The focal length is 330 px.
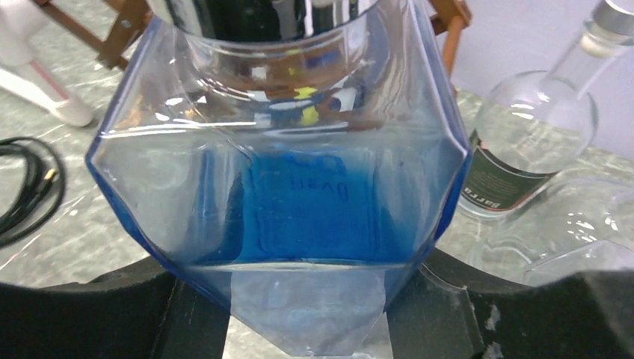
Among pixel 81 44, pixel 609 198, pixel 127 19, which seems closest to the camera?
pixel 609 198

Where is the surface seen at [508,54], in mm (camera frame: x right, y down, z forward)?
(241, -159, 417)

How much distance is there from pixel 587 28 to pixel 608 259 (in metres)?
0.15

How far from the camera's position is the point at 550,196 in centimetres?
26.8

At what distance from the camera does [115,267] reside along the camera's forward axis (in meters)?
0.35

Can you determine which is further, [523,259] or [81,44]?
[81,44]

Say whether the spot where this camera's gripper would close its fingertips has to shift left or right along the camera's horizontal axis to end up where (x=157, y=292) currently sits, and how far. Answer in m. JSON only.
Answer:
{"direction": "left", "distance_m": 0.031}

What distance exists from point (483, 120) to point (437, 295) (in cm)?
27.0

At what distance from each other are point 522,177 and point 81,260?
1.512ft

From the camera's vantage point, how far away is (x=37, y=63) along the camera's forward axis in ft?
1.19

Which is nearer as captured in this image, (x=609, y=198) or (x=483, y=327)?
(x=483, y=327)

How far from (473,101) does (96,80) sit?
572 millimetres

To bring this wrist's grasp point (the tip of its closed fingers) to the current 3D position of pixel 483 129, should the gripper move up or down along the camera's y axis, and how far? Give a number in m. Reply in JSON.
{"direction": "up", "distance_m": 0.064}

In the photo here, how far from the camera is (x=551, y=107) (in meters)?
0.26

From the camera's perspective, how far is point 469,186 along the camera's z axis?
0.34m

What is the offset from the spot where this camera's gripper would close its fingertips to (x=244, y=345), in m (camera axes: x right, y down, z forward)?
(-0.071, 0.144, 0.165)

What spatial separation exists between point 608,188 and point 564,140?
5.0 centimetres

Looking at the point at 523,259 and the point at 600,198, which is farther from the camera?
the point at 523,259

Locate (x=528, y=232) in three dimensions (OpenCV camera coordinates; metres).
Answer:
(0.186, 0.049, 0.291)

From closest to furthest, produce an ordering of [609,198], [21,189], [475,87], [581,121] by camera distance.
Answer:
[609,198] < [581,121] < [21,189] < [475,87]

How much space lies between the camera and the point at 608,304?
3.2cm

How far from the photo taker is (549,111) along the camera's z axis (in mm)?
259

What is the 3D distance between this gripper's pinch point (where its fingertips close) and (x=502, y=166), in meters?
0.22

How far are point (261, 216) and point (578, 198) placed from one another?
0.27 meters

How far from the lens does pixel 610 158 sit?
1.384 feet

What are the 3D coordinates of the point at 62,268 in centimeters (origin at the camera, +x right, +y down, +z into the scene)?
(-28.6, 9.9, 35.2)

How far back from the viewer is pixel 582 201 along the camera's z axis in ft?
0.78
